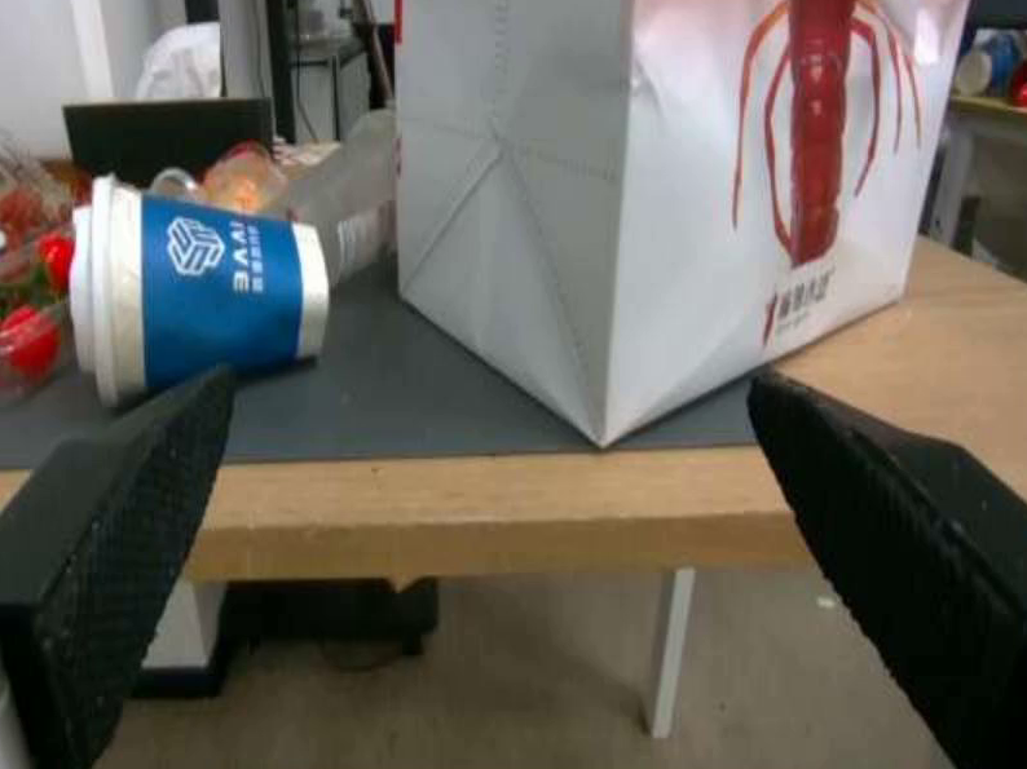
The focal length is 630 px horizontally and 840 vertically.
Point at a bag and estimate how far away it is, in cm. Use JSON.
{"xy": [615, 150], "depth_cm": 23.3}
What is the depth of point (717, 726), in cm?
102.4
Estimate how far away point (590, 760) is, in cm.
99.3
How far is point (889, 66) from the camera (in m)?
0.303
